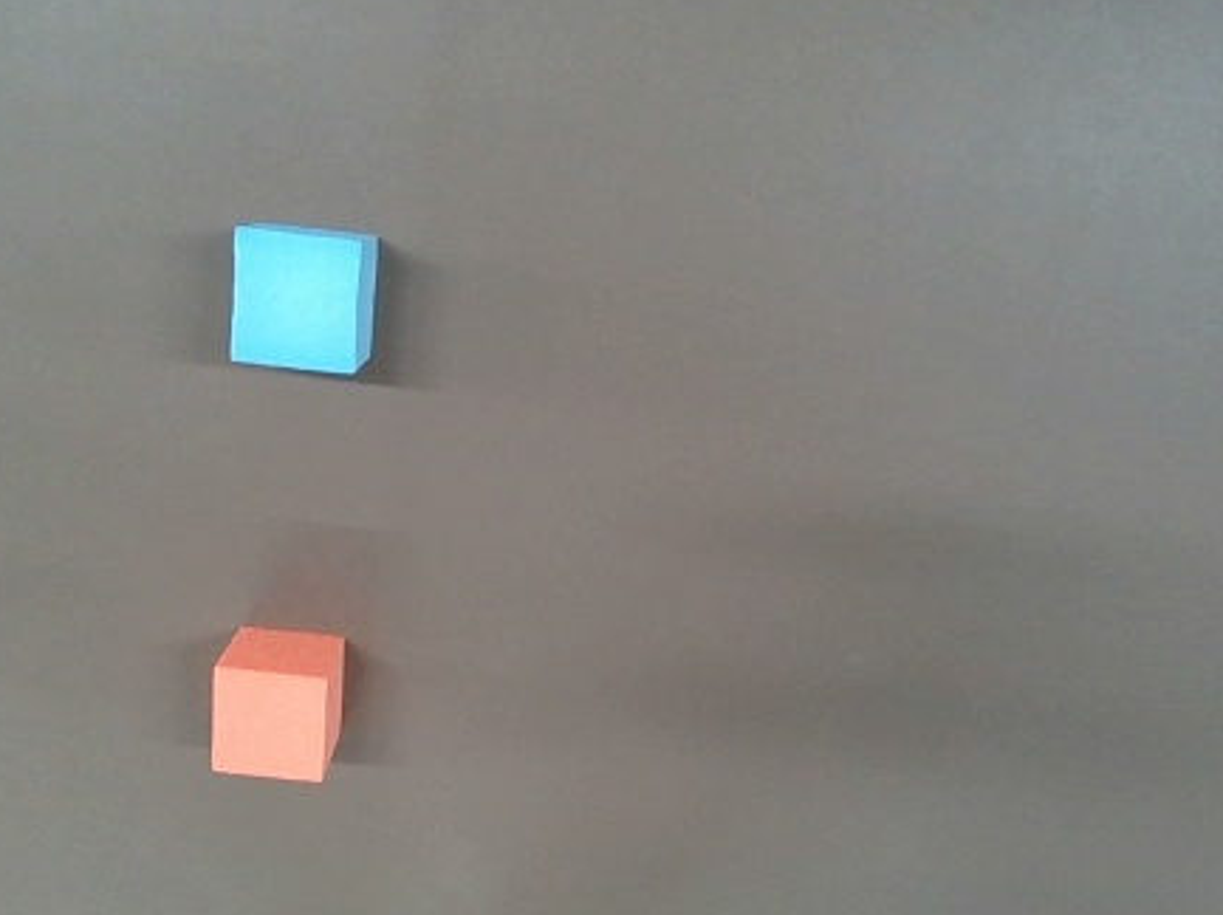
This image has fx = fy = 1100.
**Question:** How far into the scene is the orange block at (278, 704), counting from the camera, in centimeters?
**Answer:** That's 58.1 centimeters.

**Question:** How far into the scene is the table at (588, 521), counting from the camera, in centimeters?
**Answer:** That's 60.4 centimeters.

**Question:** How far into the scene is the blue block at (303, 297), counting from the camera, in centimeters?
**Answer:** That's 50.6 centimeters.

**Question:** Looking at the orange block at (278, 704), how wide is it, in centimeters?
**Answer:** The orange block at (278, 704): about 6.9 centimeters.

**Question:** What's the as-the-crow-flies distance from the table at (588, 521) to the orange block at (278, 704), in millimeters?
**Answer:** About 195 millimeters apart.

